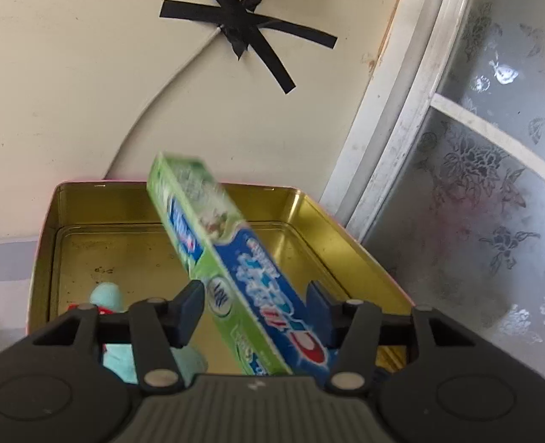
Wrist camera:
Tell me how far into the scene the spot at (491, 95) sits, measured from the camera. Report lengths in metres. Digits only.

0.352

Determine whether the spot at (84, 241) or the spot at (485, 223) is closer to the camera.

spot at (84, 241)

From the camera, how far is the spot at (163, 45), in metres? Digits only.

0.259

